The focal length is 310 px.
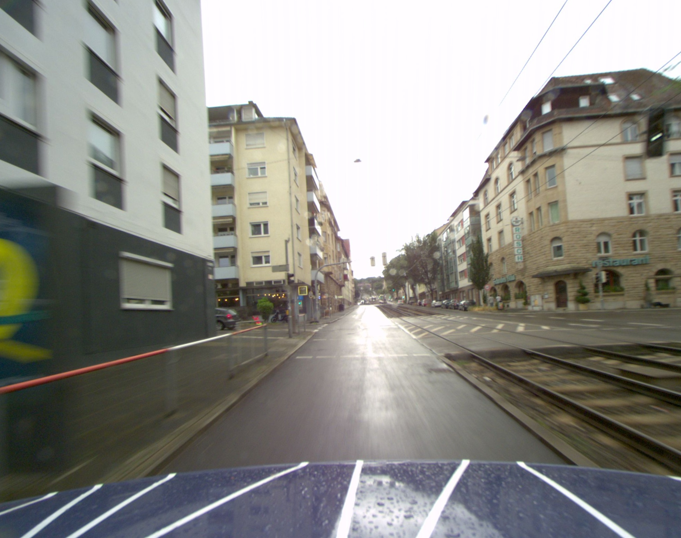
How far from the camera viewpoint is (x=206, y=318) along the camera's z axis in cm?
1258

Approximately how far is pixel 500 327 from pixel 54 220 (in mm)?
12092

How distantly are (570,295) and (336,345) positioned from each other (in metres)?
24.7

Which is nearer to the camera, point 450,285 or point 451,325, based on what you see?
point 451,325

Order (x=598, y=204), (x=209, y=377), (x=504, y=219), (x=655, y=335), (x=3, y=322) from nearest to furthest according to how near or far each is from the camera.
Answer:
(x=3, y=322)
(x=209, y=377)
(x=655, y=335)
(x=598, y=204)
(x=504, y=219)

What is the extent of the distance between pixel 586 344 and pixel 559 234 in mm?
24408

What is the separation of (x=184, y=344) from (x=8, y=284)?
351 inches

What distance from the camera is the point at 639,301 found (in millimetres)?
21483

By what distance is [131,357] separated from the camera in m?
8.64

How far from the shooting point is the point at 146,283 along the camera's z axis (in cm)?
972

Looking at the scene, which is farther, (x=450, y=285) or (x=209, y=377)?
(x=450, y=285)

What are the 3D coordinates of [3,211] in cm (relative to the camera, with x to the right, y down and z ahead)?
(-286, -47, 295)

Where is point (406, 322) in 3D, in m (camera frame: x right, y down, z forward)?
(3.77, 3.00, 17.04)

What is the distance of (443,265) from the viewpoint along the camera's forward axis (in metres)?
68.3

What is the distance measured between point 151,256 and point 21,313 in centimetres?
782

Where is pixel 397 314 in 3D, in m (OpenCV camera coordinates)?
(4.65, 3.71, 24.60)

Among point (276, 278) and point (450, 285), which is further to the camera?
point (450, 285)

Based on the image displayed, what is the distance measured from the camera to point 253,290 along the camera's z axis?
1203 inches

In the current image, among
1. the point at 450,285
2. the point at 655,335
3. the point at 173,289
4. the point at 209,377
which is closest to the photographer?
the point at 209,377

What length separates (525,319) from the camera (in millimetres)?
13579

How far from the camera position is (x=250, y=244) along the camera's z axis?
29.5 meters

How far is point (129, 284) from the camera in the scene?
9.03 meters

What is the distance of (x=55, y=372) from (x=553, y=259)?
32693 mm
